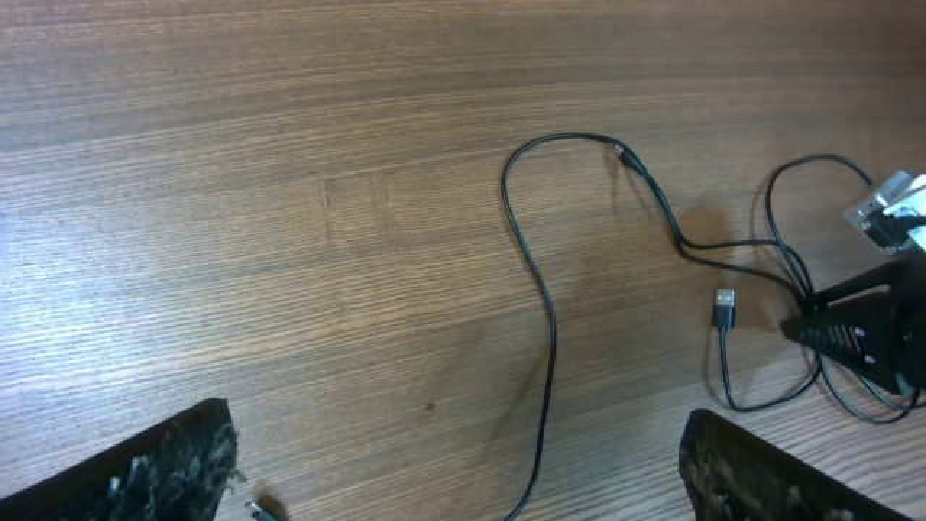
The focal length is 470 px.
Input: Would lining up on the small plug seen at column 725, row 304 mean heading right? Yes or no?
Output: yes
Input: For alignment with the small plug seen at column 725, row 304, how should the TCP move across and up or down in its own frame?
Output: right: 20.1 cm and down: 11.5 cm
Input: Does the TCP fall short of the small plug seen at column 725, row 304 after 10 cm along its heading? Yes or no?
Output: yes
